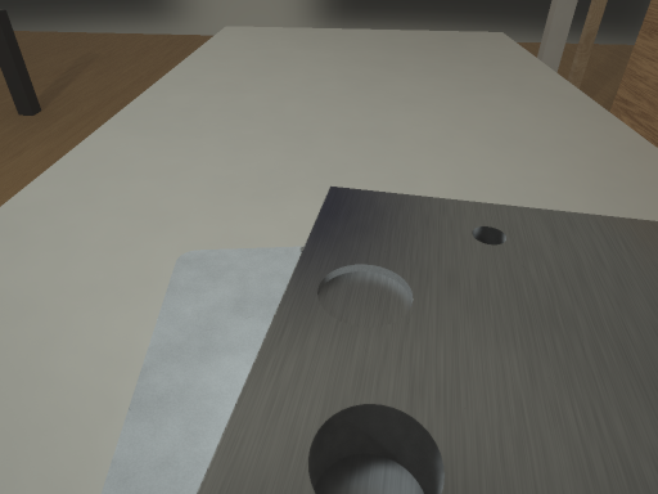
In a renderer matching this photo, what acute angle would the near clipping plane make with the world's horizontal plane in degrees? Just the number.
55

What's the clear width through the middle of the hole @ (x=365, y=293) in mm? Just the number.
35

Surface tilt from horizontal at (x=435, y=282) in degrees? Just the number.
0

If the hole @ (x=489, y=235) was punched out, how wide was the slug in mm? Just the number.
15

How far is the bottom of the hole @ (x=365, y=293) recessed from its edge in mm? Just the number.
4

